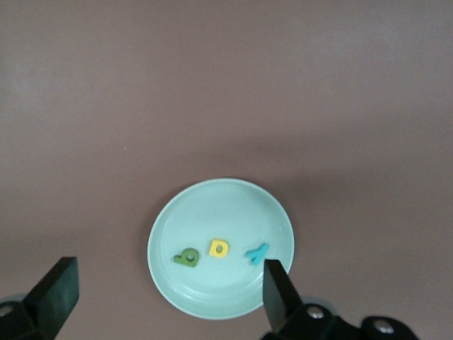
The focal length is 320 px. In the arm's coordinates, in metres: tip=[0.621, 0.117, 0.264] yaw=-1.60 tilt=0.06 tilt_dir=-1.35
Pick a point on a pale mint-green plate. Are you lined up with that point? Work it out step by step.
Pale mint-green plate: pixel (176, 280)
Going straight down, the gripper lands at: (173, 176)
Offset right in the image ≈ 0.001 m
Offset up in the image ≈ -0.147 m
Image right, in the arm's axes = (cos(yaw), sin(yaw)) = (cos(-1.60), sin(-1.60)) = (-0.029, -1.000)
Image up, in the arm's axes = (-sin(yaw), cos(yaw)) = (1.000, -0.029)
Move = offset right * image right + offset up * image up = 0.001 * (-0.029, -1.000) + (-0.147) * (1.000, -0.029) = (-0.147, 0.003) m
Goal = tip + move = (0.621, 0.117) + (-0.147, 0.003) = (0.474, 0.120) m
Distance to move = sqrt((-0.147)^2 + 0.003^2) = 0.147 m
Lined up (within 0.02 m)? 0.147 >= 0.02, so no
